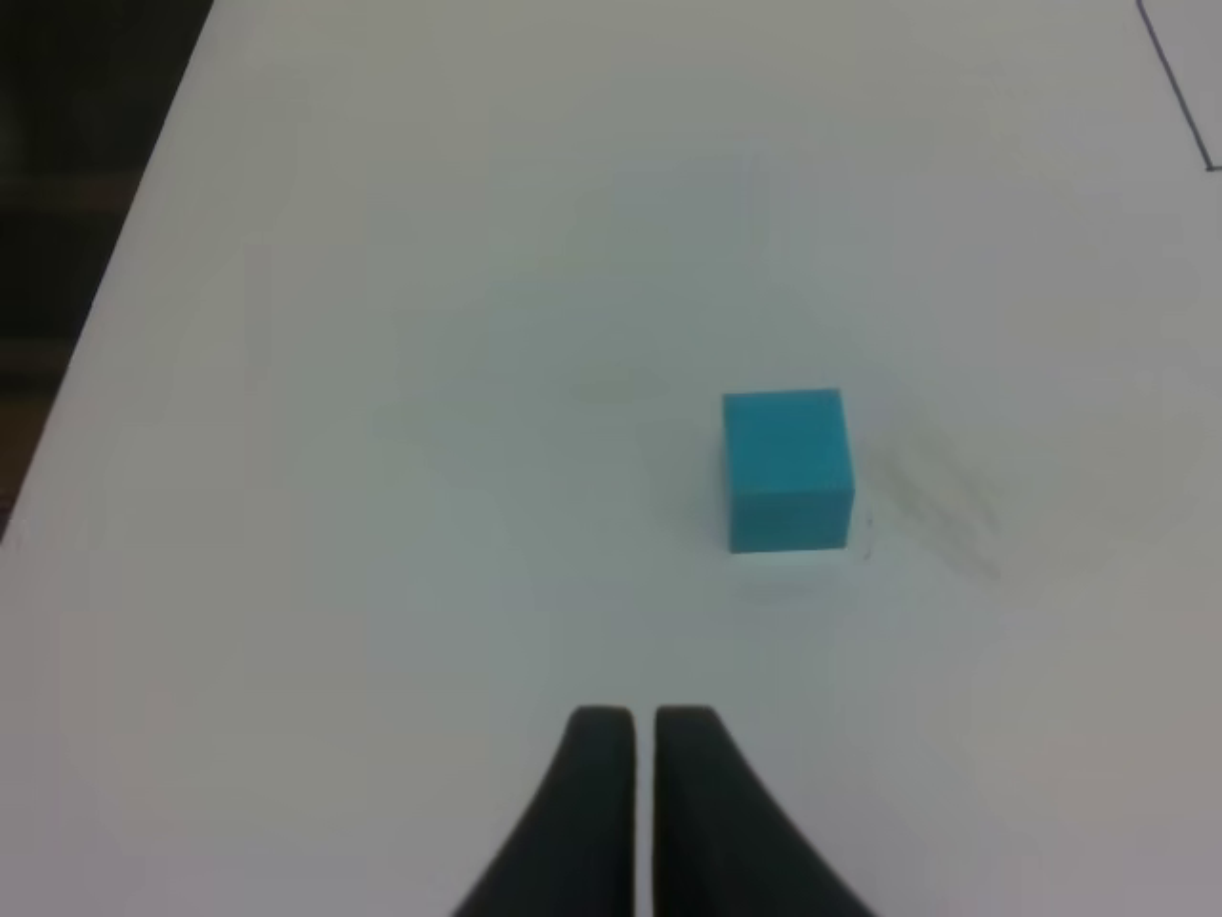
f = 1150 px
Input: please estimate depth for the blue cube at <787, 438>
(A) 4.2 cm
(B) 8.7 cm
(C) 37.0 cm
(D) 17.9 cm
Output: C
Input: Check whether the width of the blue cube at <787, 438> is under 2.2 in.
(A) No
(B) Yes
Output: B
